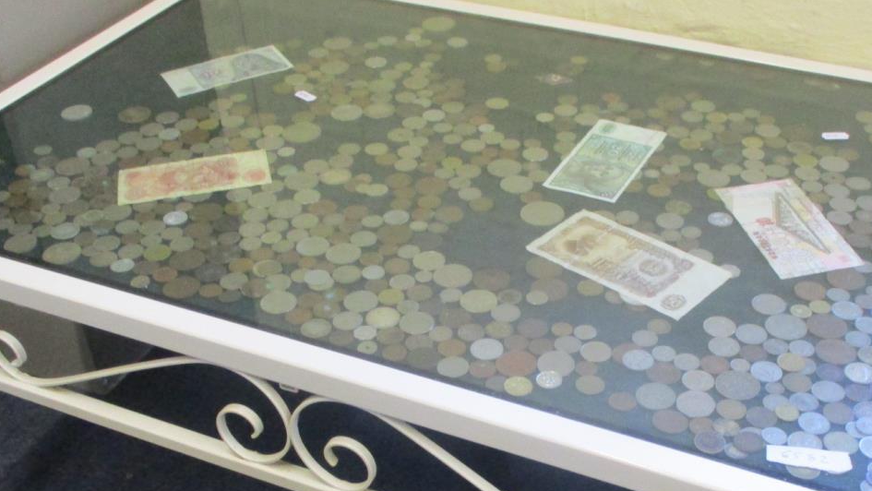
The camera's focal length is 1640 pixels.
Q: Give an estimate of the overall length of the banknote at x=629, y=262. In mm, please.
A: Approx. 133 millimetres.
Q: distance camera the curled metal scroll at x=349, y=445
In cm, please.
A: Approx. 118.8 centimetres.
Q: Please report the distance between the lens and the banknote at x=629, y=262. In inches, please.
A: Approx. 49.0 inches.
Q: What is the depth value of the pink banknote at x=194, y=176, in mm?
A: Approx. 1346 millimetres.
